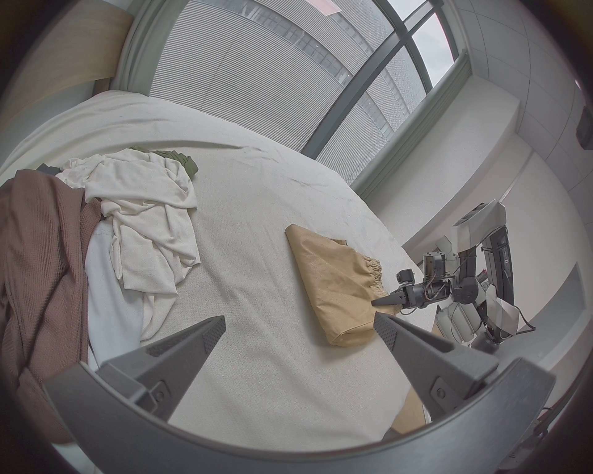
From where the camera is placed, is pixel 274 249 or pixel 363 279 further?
pixel 363 279

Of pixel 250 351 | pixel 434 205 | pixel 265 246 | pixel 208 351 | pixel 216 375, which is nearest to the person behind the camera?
pixel 208 351

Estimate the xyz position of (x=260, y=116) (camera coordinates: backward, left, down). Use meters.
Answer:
(-1.014, 0.271, -0.916)

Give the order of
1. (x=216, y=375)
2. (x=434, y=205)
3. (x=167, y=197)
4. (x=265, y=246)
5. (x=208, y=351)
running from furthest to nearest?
(x=434, y=205), (x=265, y=246), (x=167, y=197), (x=216, y=375), (x=208, y=351)

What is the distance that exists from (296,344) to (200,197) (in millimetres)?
308

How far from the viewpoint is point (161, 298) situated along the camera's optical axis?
0.138 metres

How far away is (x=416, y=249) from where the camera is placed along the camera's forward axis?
6.862 ft

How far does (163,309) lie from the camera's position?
0.444 feet

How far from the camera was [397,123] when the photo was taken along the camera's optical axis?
1348 mm

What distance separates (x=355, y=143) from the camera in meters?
1.431

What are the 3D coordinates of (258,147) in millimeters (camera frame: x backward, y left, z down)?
(-707, 186, -443)

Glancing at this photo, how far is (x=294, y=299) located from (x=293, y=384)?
0.425ft

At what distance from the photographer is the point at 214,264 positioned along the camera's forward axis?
0.710 feet

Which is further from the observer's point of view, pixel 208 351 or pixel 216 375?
pixel 216 375

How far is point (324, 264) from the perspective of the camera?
0.960 ft

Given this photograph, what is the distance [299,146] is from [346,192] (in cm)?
66.5

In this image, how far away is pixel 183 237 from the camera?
0.190 metres

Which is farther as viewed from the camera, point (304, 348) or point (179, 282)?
point (304, 348)

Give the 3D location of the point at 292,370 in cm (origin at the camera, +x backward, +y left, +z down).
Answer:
(-16.9, 0.5, 17.1)

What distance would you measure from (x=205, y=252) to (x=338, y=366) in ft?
0.888

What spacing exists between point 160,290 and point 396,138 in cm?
209.4

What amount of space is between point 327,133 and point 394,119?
875 millimetres

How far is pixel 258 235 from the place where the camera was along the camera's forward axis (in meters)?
0.307
